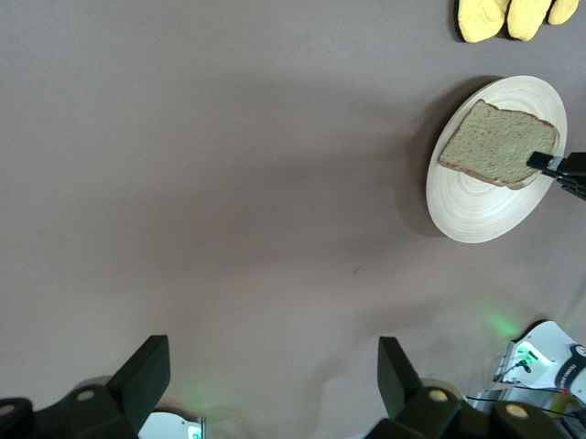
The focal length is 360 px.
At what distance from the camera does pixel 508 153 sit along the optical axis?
574mm

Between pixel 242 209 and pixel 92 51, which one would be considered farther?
pixel 242 209

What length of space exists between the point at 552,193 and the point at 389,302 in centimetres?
44.4

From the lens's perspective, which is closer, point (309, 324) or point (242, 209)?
point (242, 209)

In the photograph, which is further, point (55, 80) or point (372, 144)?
point (372, 144)

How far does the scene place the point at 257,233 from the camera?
0.559 metres

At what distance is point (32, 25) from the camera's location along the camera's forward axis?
1.181ft

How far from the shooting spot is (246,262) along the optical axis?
57.3 centimetres

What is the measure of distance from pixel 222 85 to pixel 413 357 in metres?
0.747

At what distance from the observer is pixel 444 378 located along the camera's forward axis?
951 mm

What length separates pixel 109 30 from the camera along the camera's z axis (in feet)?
1.256

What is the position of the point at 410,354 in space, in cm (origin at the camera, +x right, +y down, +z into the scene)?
(27.5, 31.4, 84.7)

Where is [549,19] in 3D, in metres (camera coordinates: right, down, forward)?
(0.410, -0.330, 0.570)

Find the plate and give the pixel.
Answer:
[477,207]

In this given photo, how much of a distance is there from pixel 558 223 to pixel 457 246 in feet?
1.017

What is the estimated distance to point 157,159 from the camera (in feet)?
1.500

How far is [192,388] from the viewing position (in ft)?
2.123

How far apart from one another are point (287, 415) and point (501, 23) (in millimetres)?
835
